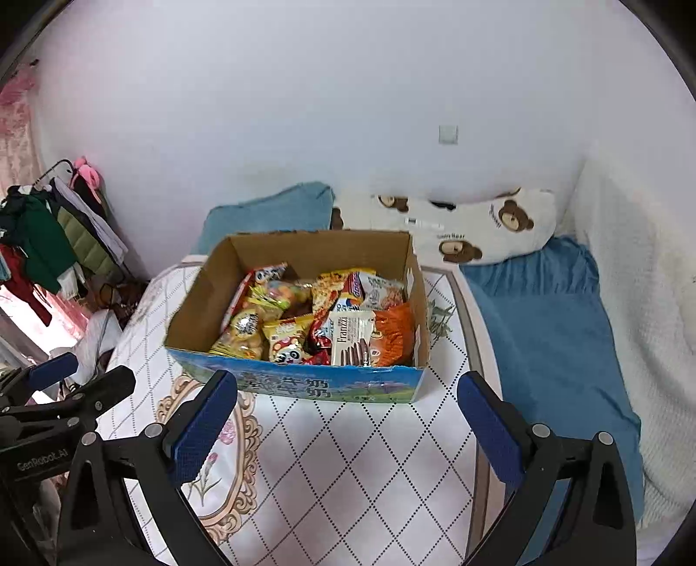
- what's the real distance the blue sheet at pixel column 552, row 327 to the white Franzzi cookie pack at pixel column 353, row 338
A rough figure will do.
- 29 inches
- From where the camera stands, is the blue sheet at pixel column 552, row 327 or the cardboard box at pixel column 300, row 385 closer?
- the cardboard box
- What is the depth value of the point at column 543, row 153? A rough figure will do.
- 32 inches
- From this vantage point, how far off is the orange bag at pixel column 394, row 333? A rough figure will do.
- 12 inches
- Let me know the depth of the point at column 347, row 295. A rough figure will do.
- 16 inches
- The white Franzzi cookie pack at pixel column 353, row 338 — depth? A rough figure will do.
- 14 inches
